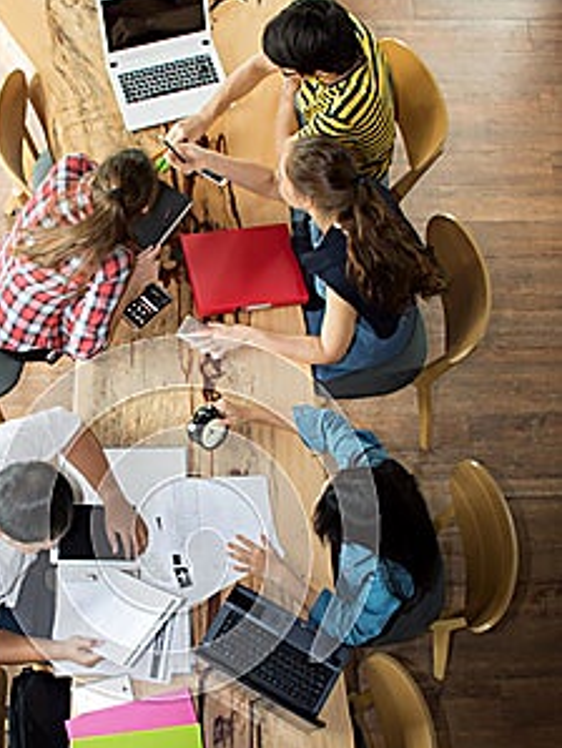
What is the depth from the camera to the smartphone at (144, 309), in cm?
297.9
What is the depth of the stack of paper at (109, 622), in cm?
264.3
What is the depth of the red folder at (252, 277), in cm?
302.1
